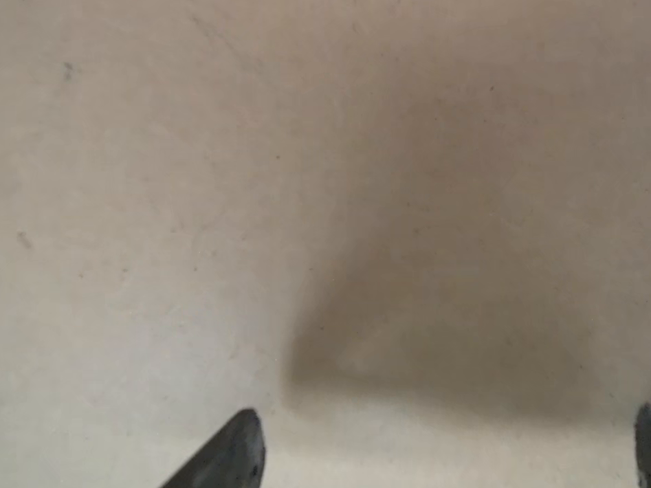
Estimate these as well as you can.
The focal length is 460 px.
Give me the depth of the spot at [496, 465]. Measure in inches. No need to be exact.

About 5 in

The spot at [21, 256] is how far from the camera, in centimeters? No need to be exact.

About 13 cm

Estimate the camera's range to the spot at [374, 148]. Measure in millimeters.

About 102 mm

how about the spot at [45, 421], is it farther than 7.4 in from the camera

No

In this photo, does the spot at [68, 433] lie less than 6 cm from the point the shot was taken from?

No

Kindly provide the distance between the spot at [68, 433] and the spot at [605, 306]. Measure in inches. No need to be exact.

About 5 in

